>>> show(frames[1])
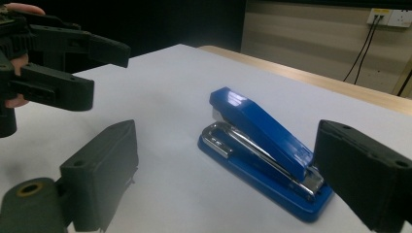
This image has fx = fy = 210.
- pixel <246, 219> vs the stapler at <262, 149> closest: Pixel <246, 219>
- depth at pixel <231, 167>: 203 millimeters
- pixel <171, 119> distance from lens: 284 millimeters
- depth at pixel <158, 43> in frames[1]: 865 millimeters
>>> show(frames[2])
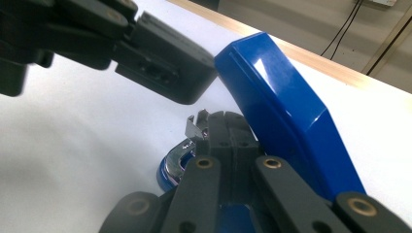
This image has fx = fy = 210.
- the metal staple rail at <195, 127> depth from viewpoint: 106 millimeters
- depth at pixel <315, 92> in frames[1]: 328 millimeters
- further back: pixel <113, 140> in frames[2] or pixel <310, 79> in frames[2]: Pixel <310, 79> in frames[2]
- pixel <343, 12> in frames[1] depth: 1140 millimeters
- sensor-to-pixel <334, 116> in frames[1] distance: 276 millimeters
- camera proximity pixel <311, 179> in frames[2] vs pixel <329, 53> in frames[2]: Pixel <311, 179> in frames[2]
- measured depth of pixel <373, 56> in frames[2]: 1103 millimeters
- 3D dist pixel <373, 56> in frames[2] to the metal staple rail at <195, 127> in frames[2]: 1374 millimeters
